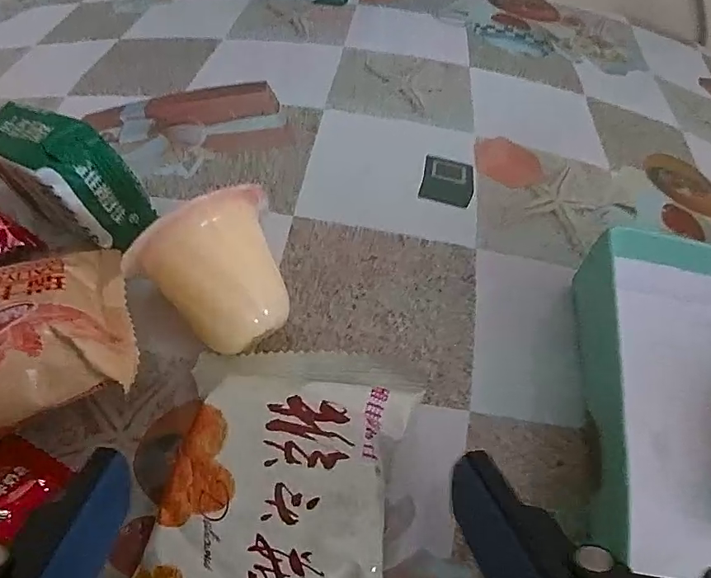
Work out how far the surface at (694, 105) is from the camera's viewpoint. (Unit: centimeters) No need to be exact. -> The camera is 26 centimeters from the surface at (694, 105).
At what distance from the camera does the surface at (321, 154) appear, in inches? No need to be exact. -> About 8 inches from the camera.
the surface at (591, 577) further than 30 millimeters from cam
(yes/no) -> Yes.
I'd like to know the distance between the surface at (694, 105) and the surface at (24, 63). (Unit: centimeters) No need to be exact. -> Just about 42 centimeters.
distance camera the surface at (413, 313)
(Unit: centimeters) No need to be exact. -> Approximately 16 centimeters.
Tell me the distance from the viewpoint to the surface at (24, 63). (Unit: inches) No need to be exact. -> About 9 inches.
